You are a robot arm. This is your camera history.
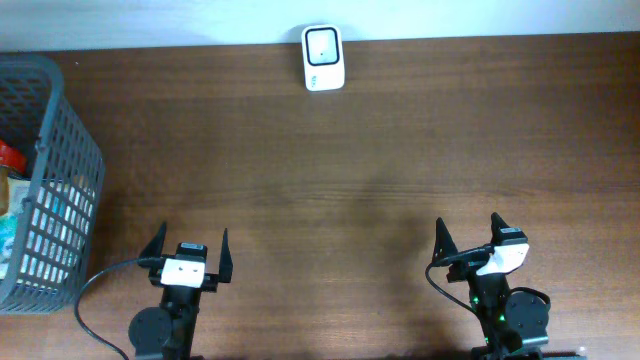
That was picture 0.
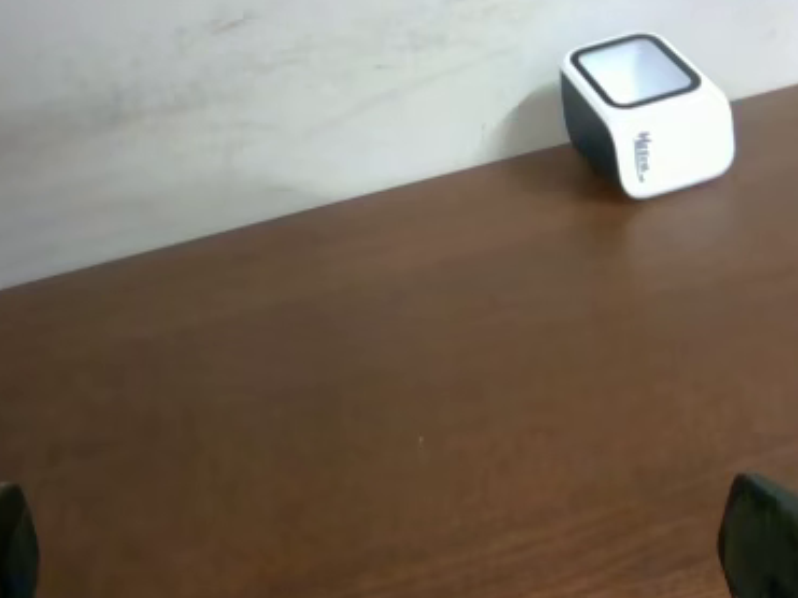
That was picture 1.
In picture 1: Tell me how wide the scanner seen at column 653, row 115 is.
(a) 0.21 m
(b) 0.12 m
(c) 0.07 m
b
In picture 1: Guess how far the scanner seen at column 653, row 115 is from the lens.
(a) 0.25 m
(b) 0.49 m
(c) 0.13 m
b
